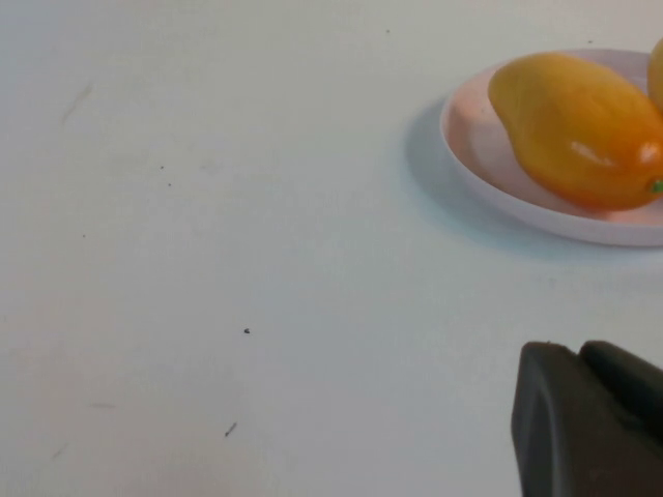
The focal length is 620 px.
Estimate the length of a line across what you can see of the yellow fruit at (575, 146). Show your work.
True span ≈ 7.8 cm
Edge pixels: (575, 58), (575, 203)
Apparent span = 203 − 58 = 145 px
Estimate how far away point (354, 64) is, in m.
0.501
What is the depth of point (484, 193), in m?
0.342
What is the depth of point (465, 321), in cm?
28.9
